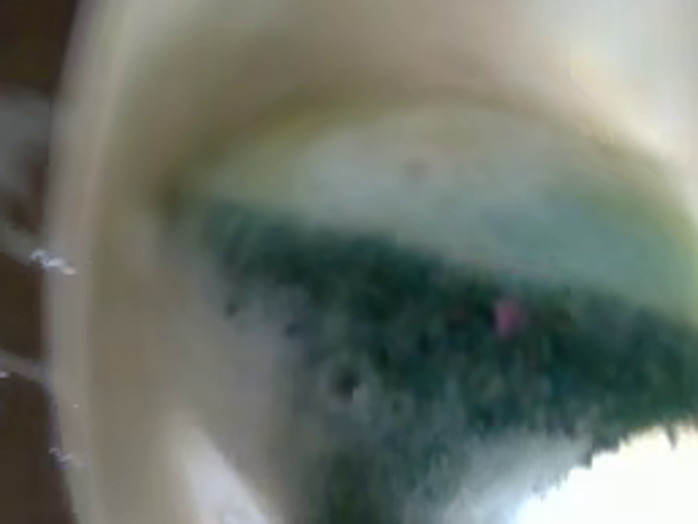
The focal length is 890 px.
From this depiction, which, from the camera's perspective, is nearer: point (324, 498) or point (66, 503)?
point (324, 498)

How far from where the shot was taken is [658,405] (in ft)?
0.276

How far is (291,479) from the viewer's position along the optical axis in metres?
0.076

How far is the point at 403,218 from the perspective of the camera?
0.078 metres

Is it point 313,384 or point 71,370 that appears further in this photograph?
point 71,370

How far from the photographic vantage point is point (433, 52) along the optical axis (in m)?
0.084

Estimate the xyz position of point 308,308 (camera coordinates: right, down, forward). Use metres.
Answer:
(-0.003, 0.004, 0.076)

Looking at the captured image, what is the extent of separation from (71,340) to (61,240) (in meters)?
0.011

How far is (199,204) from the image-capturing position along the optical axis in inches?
3.27

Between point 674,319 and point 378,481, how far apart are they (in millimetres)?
33

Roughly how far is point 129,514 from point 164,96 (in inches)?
1.83

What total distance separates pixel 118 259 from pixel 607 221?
0.049 m

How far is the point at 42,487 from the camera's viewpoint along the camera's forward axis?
10.2 centimetres

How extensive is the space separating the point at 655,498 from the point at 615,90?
43 mm

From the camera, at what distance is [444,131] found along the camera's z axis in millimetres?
83

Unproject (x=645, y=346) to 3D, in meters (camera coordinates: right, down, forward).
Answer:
(0.027, 0.008, 0.080)

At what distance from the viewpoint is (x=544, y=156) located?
83 millimetres

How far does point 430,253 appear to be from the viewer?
0.251 feet

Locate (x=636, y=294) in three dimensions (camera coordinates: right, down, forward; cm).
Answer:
(2.7, 0.3, 8.1)
